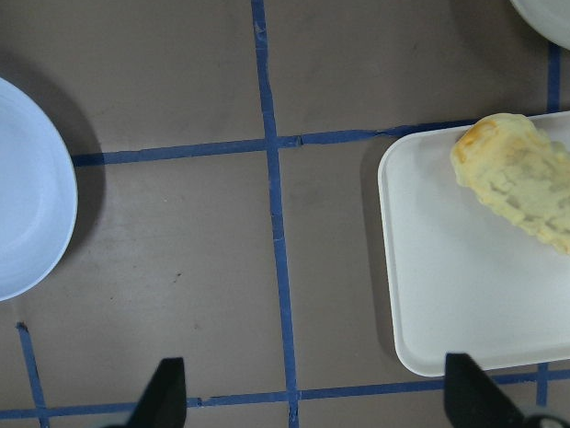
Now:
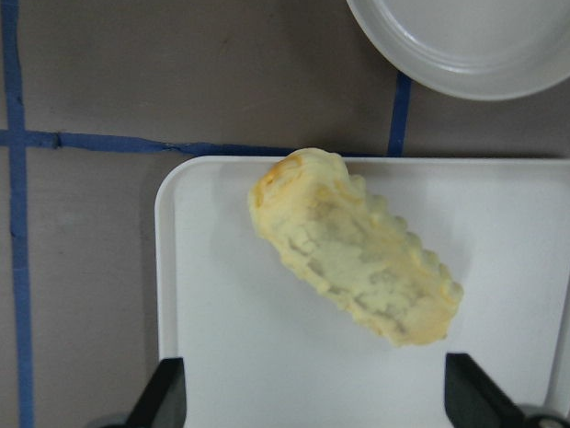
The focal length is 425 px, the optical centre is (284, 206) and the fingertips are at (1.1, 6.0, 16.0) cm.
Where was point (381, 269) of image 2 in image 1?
[567, 195]
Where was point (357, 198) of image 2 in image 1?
[544, 143]
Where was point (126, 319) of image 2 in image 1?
[357, 269]
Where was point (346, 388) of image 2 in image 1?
[535, 305]
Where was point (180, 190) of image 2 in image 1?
[390, 164]
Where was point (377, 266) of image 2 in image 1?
[564, 193]
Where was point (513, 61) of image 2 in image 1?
out of view
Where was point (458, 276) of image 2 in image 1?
out of view
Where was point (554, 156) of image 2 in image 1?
out of view
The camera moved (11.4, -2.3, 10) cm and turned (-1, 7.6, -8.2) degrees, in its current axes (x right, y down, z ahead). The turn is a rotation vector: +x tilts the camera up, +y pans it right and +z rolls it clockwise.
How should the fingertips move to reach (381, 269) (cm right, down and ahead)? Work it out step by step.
Match in image 1: (567, 195)
Lens distortion: small
Without the rotation = (567, 195) rotated by (1, -7.6, 8.2) degrees = (491, 222)
Shift in x = 491 - 381 = 110 px
Pixels from centre = 491 - 284 = 207 px
Depth = (focal length × move right - pixels from centre × move ahead) / shift = (425 × 11.4 - 207 × 10) / 110 = (4845 - 2070) / 110 = 2775 / 110 = 25.2 cm
Right of the camera = (x - centre x) × depth / focal length = (381 - 284) × 25.2 / 425 = 5.8 cm
Down from the camera = (y - centre y) × depth / focal length = (269 - 206) × 25.2 / 425 = 3.7 cm
Offset = (right, down, depth) - fingertips = (5.8, 3.7, 25.2) - (1.1, 6.0, 16.0) = (4.7, -2.3, 9.2) cm
Between the fingers? no
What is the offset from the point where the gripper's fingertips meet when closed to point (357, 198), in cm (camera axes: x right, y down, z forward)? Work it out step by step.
Match in image 1: (544, 143)
Lens distortion: small
Without the rotation = (544, 143) rotated by (1, -7.6, 8.2) degrees = (479, 171)
Shift in x = 479 - 357 = 122 px
Pixels from centre = 479 - 284 = 195 px
Depth = (focal length × move right - pixels from centre × move ahead) / shift = (425 × 11.4 - 195 × 10) / 122 = (4845 - 1950) / 122 = 2895 / 122 = 23.7 cm
Right of the camera = (x - centre x) × depth / focal length = (357 - 284) × 23.7 / 425 = 4.1 cm
Down from the camera = (y - centre y) × depth / focal length = (198 - 206) × 23.7 / 425 = -0.4 cm
Offset = (right, down, depth) - fingertips = (4.1, -0.4, 23.7) - (1.1, 6.0, 16.0) = (3.0, -6.4, 7.7) cm
Between the fingers? no
